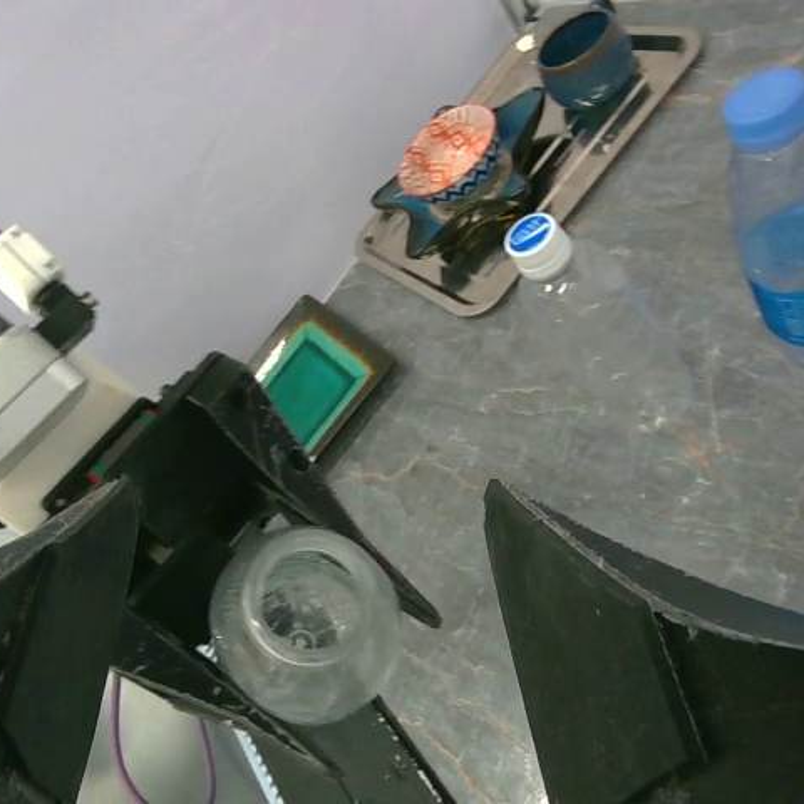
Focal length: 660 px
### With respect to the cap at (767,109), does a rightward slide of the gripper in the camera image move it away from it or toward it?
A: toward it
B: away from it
A

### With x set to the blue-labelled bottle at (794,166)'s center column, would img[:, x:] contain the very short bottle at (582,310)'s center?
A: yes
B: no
B

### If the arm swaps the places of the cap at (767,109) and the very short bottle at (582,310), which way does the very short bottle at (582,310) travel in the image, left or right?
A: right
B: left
A

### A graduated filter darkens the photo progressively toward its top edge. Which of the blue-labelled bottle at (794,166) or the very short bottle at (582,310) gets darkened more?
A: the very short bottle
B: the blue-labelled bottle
B

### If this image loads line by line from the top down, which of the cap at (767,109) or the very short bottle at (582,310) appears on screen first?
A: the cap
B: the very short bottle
A

